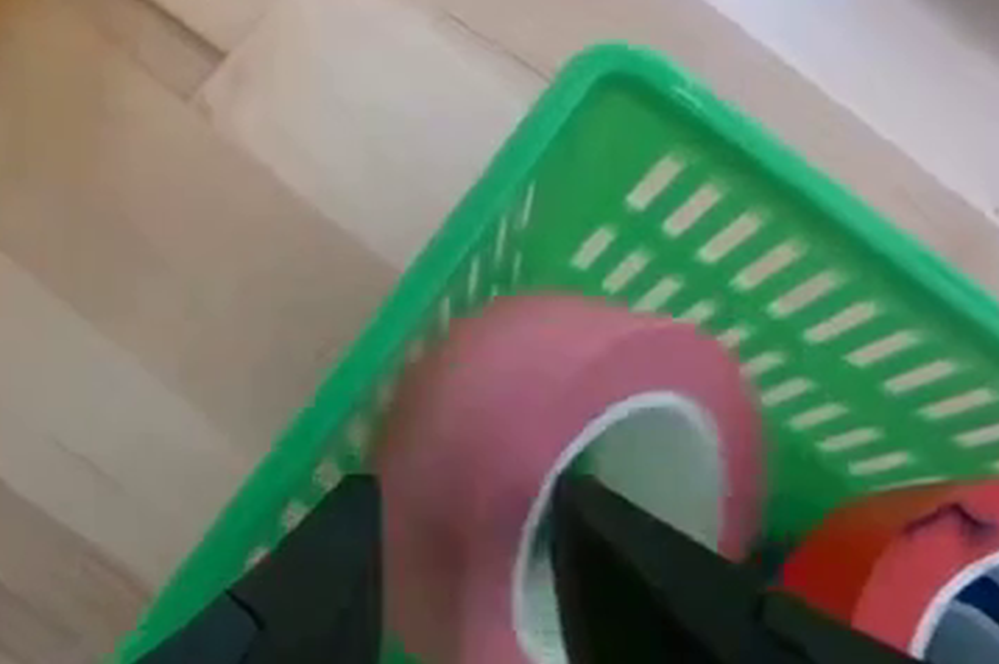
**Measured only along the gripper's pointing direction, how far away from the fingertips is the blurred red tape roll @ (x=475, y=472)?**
0.6 centimetres.

